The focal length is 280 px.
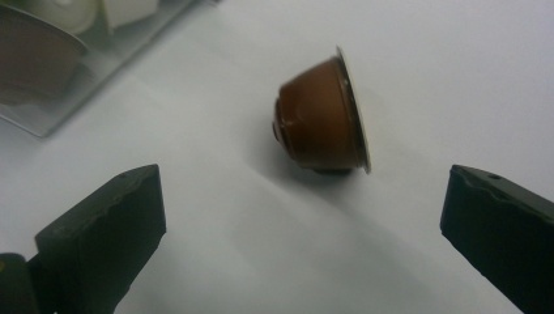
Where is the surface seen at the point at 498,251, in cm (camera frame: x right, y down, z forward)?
(5.4, 2.3, 6.8)

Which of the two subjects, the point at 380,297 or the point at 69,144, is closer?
the point at 380,297

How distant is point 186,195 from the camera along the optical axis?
0.131 metres

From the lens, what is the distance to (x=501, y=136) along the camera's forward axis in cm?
14.8

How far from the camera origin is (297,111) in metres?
0.108

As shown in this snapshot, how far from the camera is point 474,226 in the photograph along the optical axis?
0.074m

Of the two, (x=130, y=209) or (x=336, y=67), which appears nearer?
(x=130, y=209)

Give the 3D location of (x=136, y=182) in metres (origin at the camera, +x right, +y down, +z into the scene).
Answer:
(-0.036, 0.006, 0.074)

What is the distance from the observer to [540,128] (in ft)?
0.492

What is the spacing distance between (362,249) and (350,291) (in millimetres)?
18

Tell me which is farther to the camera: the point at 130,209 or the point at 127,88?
the point at 127,88

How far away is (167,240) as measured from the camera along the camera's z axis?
0.403 ft

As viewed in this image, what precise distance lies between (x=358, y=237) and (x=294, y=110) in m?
0.063

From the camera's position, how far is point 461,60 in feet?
0.549

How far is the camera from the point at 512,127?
0.150 m

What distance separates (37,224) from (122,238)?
90mm

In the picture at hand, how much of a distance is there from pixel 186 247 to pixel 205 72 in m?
0.095

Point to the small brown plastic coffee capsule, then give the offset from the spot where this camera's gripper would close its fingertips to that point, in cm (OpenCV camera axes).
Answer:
(320, 118), offset (0.8, -2.3, -0.8)
